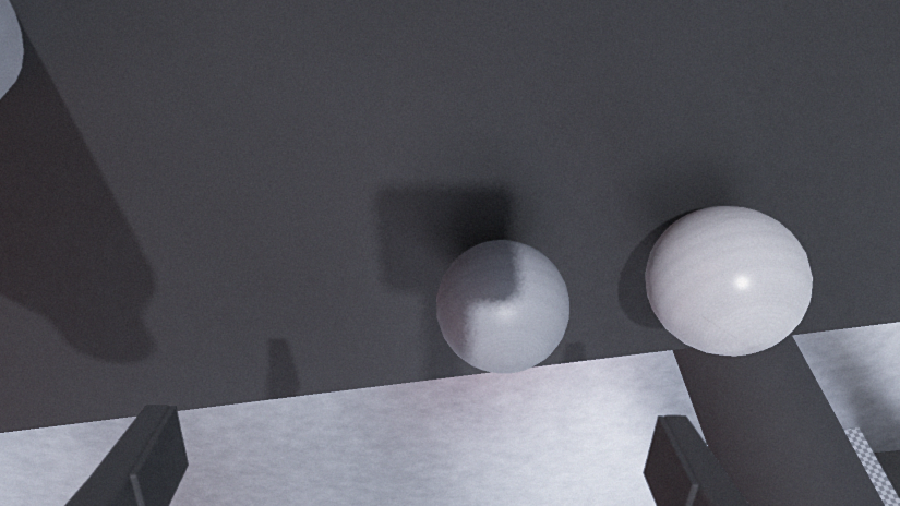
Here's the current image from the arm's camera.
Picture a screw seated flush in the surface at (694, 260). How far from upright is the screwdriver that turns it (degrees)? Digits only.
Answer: 77
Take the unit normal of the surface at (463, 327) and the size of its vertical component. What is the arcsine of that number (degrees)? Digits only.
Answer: 40
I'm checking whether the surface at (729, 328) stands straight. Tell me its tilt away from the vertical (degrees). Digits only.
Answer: 67
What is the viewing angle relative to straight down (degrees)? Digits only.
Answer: 48
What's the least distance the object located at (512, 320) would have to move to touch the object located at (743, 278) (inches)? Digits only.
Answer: 0.9
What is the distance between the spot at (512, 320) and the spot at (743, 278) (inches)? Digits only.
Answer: 2.3
